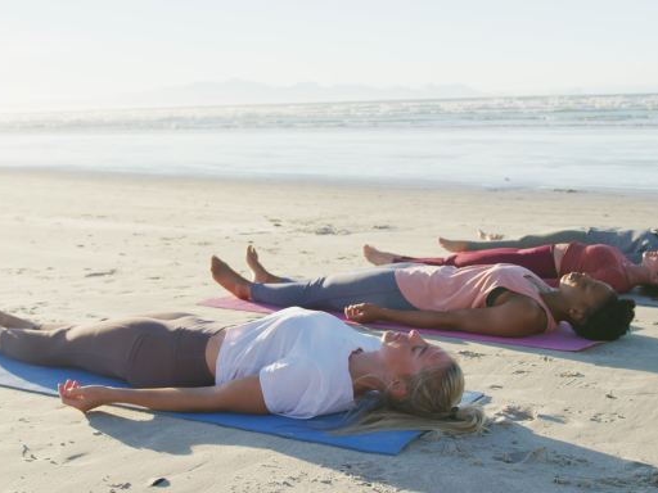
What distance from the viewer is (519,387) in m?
4.53

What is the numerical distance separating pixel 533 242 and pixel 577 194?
18.5 feet

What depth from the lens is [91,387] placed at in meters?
3.95

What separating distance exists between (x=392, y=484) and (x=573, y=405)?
4.21 feet

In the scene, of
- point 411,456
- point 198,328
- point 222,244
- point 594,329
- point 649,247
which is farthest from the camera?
point 222,244

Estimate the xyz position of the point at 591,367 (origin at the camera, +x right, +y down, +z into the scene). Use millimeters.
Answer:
(1355, 626, 4871)

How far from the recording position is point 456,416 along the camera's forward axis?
3.84m

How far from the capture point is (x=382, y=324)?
228 inches

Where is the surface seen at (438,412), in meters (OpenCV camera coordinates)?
(0.44, 0.67, 3.81)

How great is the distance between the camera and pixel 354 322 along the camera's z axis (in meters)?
5.84

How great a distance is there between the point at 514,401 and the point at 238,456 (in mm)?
1393

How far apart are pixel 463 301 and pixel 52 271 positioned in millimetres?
3678

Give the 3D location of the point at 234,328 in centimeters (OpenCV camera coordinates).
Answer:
(-41, 35, 411)

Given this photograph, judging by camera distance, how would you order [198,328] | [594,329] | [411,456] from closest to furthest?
[411,456], [198,328], [594,329]

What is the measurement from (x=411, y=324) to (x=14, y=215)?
7.31 m

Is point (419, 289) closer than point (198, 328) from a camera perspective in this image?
No

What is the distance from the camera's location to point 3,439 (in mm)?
3791

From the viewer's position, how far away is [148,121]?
50708 mm

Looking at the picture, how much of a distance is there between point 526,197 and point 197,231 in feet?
15.6

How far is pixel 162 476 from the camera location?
3374 millimetres

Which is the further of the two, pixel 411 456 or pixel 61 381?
pixel 61 381

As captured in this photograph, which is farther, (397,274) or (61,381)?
(397,274)

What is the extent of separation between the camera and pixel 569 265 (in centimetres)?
645
